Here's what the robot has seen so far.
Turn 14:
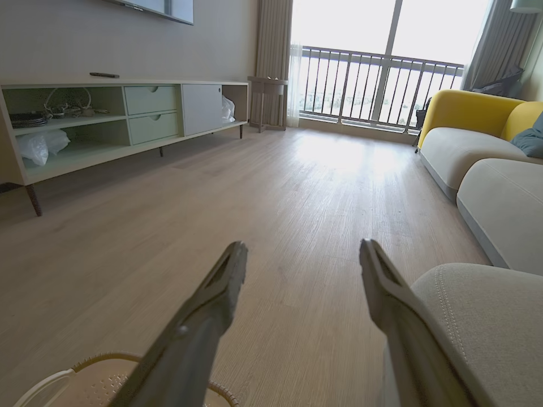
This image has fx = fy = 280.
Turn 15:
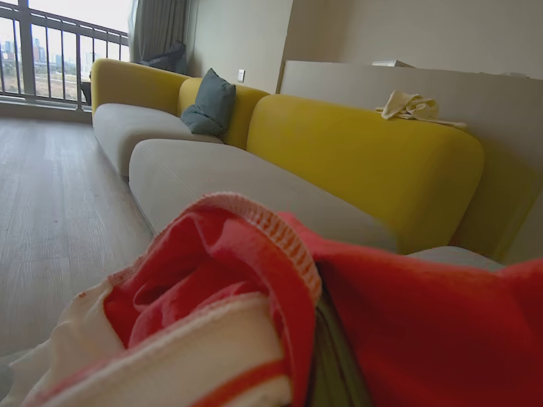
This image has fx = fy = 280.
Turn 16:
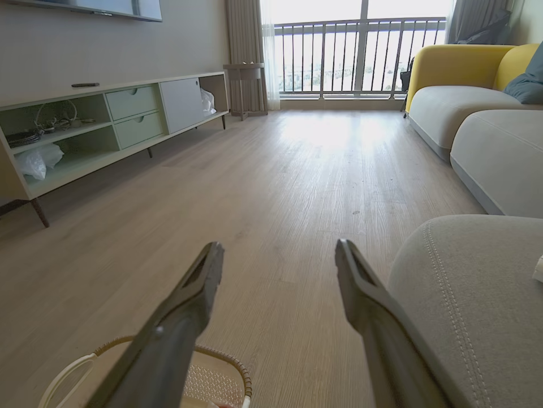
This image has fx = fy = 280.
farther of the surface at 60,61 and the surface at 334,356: surface at 60,61
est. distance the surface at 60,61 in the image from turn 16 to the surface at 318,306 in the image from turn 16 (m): 1.77
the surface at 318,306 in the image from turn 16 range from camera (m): 0.74
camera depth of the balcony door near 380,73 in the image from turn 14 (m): 3.15
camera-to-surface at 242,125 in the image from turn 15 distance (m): 1.54
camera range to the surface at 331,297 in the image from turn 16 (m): 0.76
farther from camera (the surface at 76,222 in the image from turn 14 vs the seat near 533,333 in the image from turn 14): surface at 76,222 in the image from turn 14
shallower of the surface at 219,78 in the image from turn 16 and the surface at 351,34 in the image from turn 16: surface at 219,78 in the image from turn 16
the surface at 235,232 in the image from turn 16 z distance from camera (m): 1.07
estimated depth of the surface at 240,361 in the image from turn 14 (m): 0.64
